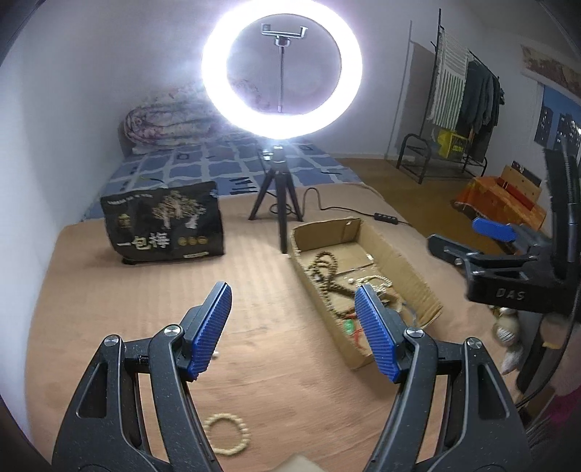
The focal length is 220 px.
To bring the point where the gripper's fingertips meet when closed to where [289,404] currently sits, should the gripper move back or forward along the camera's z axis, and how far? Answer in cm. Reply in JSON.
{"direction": "forward", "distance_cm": 8.8}

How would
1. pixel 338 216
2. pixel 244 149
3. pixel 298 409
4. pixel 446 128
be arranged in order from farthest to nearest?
pixel 446 128 > pixel 244 149 > pixel 338 216 > pixel 298 409

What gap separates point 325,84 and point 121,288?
1.784 metres

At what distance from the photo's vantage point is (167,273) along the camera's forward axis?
0.366m

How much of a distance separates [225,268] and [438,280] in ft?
1.469

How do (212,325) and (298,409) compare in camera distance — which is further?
(298,409)

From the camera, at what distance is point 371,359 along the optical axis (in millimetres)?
235

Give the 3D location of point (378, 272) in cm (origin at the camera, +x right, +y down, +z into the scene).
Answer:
(17.3, 8.5, 41.2)

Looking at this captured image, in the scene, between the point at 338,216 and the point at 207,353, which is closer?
the point at 207,353

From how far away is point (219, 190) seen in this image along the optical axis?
651mm

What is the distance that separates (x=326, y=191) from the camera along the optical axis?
668 mm

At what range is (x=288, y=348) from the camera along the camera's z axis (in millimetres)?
286

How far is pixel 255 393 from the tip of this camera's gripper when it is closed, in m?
0.205

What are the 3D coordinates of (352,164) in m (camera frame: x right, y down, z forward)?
(0.538, -0.565, 1.859)

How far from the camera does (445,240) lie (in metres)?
0.146

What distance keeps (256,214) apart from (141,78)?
4.020 feet

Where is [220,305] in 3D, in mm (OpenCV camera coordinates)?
(-35, 38, 103)

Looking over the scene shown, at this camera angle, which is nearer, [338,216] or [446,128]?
[338,216]

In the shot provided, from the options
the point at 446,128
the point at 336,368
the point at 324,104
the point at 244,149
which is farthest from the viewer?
the point at 446,128

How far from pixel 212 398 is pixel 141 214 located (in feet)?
1.047

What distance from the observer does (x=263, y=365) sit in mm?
261

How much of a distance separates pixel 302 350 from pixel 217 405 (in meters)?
0.144

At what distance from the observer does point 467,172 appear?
7.817 feet

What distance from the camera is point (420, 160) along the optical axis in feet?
7.150

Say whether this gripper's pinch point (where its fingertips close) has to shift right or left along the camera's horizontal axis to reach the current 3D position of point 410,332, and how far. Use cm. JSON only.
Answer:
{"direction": "right", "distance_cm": 4.6}

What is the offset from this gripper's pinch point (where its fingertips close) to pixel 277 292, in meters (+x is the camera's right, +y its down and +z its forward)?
(-0.022, 0.071, 0.236)

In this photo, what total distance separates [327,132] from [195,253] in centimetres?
169.4
